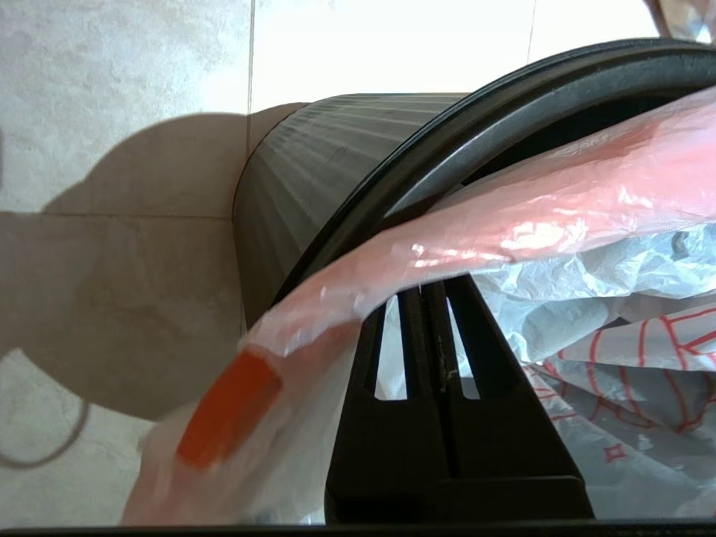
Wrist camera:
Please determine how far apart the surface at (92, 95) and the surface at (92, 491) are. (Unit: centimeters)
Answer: 33.0 cm
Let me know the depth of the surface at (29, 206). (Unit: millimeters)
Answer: 366 mm
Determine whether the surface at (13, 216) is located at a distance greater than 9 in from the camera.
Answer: yes
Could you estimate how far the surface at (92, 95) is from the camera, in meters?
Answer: 0.370 m
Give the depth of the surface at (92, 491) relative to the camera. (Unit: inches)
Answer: 16.5 in
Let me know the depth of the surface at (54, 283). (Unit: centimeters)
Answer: 38.2 cm
